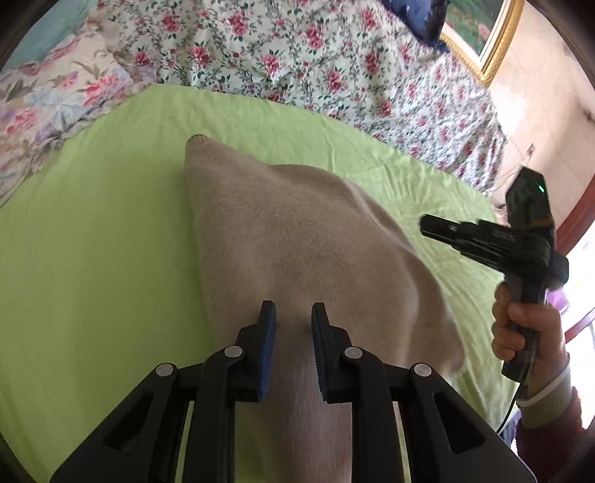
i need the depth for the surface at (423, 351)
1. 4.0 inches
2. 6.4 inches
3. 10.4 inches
2. 6.4 inches
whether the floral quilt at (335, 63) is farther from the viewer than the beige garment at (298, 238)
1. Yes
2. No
1. Yes
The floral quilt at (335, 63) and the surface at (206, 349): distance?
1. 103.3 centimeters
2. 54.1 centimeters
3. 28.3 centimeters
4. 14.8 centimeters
2. 54.1 centimeters
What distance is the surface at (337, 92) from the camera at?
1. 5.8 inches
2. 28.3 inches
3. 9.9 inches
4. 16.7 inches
4. 16.7 inches
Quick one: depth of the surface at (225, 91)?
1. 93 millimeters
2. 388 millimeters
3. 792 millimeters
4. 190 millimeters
2. 388 millimeters
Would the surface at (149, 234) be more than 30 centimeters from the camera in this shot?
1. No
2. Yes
1. No
